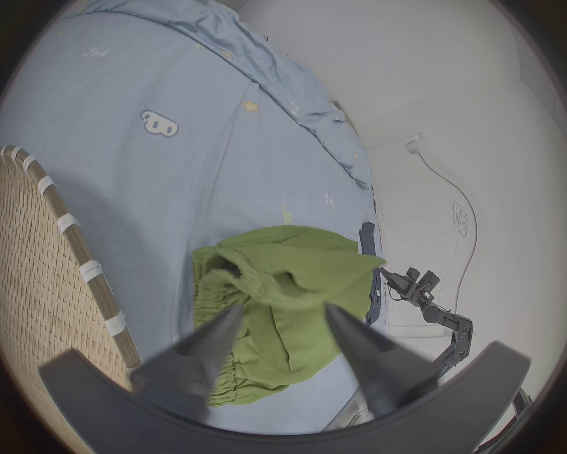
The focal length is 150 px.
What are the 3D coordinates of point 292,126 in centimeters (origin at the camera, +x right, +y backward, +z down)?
(2.5, -37.3, -27.6)

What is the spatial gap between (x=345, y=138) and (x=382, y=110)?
4.146ft

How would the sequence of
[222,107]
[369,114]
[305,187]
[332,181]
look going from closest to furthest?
1. [222,107]
2. [305,187]
3. [332,181]
4. [369,114]

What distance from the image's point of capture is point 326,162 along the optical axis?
480 millimetres

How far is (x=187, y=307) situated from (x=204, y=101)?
28.8 cm

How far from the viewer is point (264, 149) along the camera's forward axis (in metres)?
0.27

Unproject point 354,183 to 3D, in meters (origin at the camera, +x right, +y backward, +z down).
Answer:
(0.355, -0.706, -0.216)

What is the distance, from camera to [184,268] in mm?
137

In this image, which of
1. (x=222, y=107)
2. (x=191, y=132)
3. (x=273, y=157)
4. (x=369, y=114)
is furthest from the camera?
(x=369, y=114)

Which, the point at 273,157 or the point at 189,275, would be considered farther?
the point at 273,157

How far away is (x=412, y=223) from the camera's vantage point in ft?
2.69

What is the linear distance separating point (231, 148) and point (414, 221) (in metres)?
1.12

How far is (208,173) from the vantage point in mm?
177

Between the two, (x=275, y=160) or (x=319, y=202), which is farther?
(x=319, y=202)

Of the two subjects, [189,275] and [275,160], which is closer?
[189,275]

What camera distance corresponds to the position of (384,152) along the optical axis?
1051 millimetres

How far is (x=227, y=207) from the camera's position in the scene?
191 mm

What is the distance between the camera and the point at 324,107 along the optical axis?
18.29 inches

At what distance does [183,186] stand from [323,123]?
1.629 feet

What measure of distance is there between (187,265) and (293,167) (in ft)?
0.92

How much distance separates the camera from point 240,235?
0.17 m

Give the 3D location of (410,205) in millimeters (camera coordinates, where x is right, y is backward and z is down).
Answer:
(859, -851, -148)

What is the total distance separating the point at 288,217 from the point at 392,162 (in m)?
1.22
